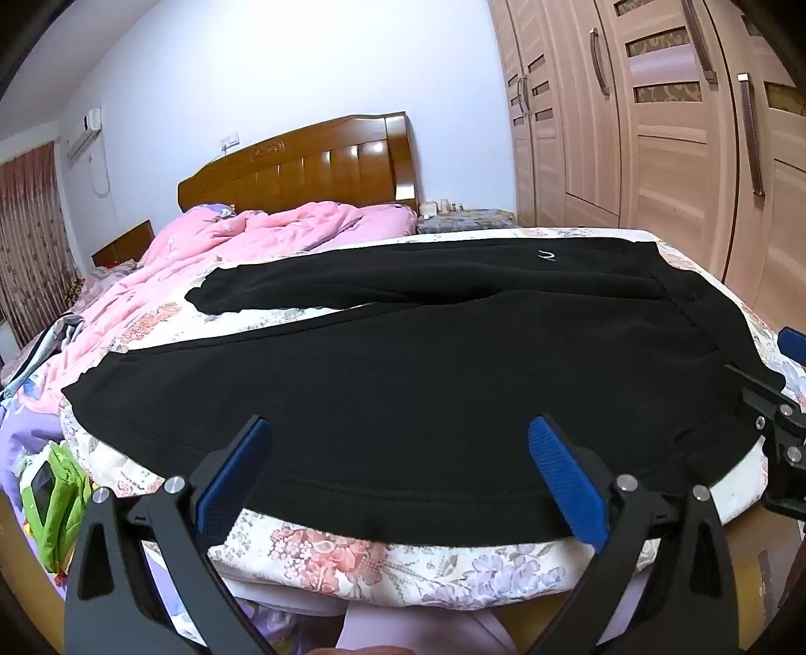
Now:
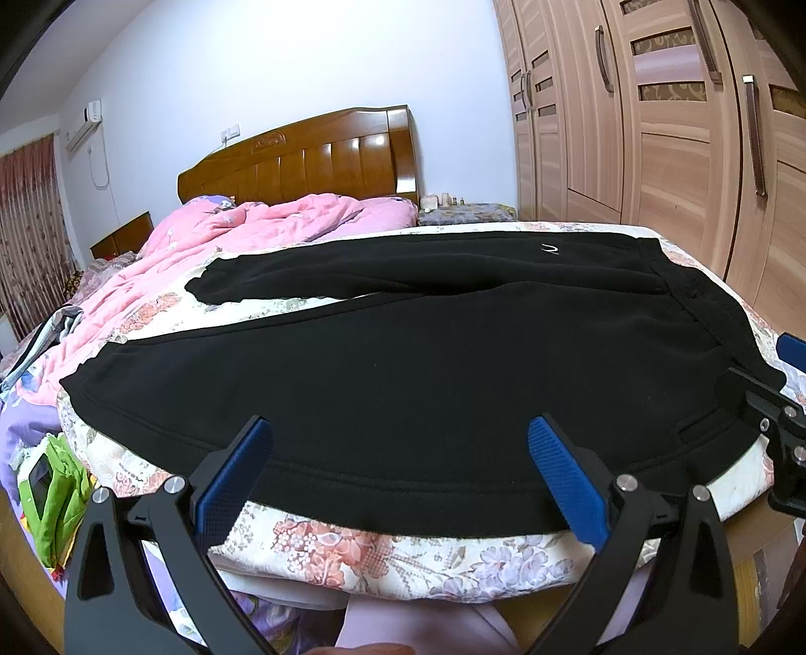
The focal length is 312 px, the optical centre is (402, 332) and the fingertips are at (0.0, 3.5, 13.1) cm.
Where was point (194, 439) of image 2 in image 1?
[194, 448]
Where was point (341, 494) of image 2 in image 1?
[338, 505]
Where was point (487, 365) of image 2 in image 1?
[486, 377]
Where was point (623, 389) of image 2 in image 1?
[620, 397]
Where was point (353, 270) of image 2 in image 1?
[355, 284]
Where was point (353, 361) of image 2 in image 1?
[352, 373]
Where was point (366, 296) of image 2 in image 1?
[364, 306]
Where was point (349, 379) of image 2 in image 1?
[348, 391]
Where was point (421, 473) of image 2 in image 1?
[419, 485]
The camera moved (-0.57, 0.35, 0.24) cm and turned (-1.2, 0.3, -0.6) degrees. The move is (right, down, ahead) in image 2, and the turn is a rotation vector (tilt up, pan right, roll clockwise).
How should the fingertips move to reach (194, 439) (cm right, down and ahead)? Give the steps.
Same point in image 1: (194, 448)
Lens distortion: too large to triangulate
Depth ≈ 20.4 cm
Right of the camera ≈ -17.2 cm
Down from the camera ≈ 8.8 cm
From the fingertips = (right, down, depth) − fingertips = (-17.2, 8.8, 20.4) − (0.0, 3.5, 13.1) = (-17.2, 5.3, 7.3) cm
Between the fingers? no
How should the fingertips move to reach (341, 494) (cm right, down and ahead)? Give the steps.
Same point in image 1: (338, 505)
Lens distortion: too large to triangulate
Depth ≈ 16.2 cm
Right of the camera ≈ -3.6 cm
Down from the camera ≈ 9.5 cm
From the fingertips = (right, down, depth) − fingertips = (-3.6, 9.5, 16.2) − (0.0, 3.5, 13.1) = (-3.6, 6.0, 3.1) cm
Between the fingers? no
